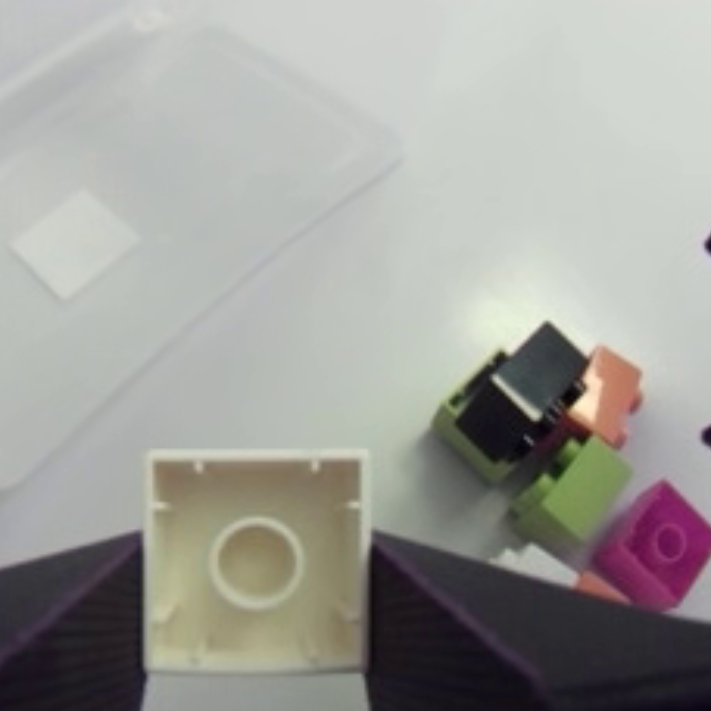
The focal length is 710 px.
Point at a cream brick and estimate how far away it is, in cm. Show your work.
Pixel: (254, 553)
Endpoints: (255, 453), (255, 672)
Apparent size = 672 - 453 = 219 px
Physical size ~ 3.2 cm
Distance from the camera = focal length * physical size / apparent size = 710 * 3.2 / 219 = 10.4 cm
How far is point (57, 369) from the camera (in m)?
0.254
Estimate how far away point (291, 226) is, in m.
0.280
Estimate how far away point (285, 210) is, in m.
0.284
